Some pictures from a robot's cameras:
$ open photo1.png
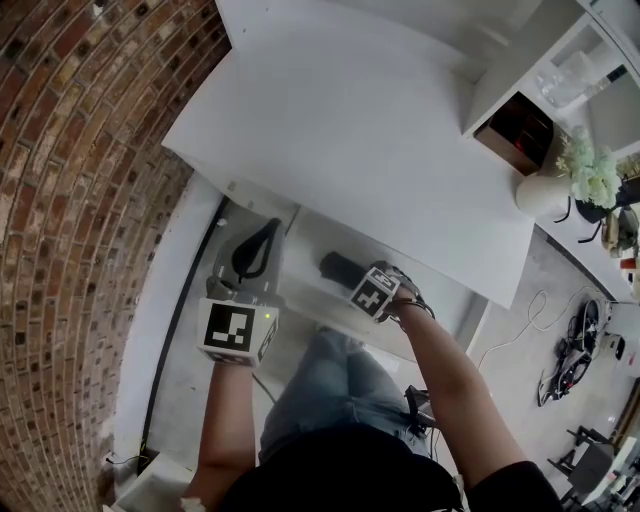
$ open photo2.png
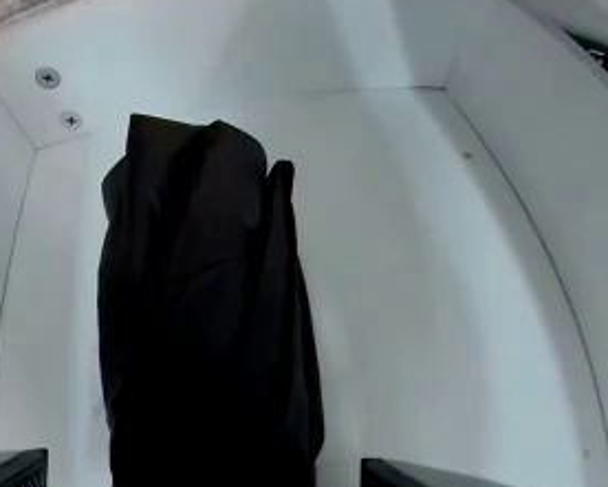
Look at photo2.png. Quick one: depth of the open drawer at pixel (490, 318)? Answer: about 148 millimetres
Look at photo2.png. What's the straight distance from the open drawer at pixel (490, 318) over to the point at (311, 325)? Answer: about 82 millimetres
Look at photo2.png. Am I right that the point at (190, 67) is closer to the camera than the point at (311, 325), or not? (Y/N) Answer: N
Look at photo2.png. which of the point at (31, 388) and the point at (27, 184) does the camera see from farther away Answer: the point at (27, 184)
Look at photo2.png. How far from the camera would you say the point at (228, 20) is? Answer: about 161 millimetres
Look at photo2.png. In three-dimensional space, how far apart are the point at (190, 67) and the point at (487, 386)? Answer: about 213 millimetres
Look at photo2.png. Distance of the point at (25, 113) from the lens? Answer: about 151 millimetres
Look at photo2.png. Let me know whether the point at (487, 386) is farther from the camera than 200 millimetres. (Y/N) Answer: N
